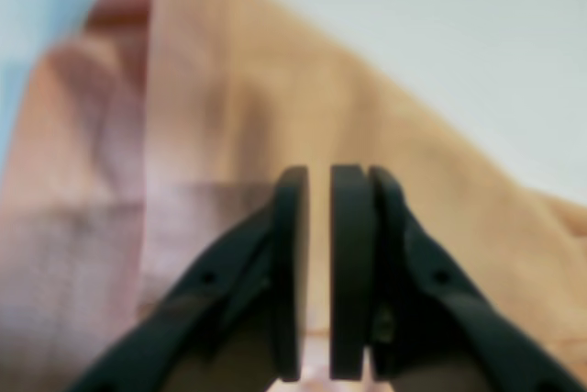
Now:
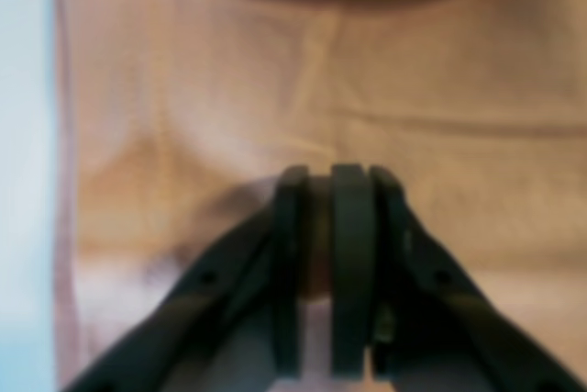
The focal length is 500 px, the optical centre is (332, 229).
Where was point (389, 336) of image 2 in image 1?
on the gripper
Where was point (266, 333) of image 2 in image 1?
on the gripper
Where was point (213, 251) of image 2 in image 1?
on the gripper
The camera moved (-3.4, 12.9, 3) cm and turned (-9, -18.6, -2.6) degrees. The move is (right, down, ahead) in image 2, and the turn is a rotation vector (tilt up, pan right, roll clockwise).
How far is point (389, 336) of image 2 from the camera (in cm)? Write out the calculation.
Match in image 1: it moves with the camera, so can't triangulate
Estimated depth: about 9.9 cm
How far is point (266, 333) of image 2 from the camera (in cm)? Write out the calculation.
Match in image 1: it moves with the camera, so can't triangulate
Estimated depth: about 9.5 cm
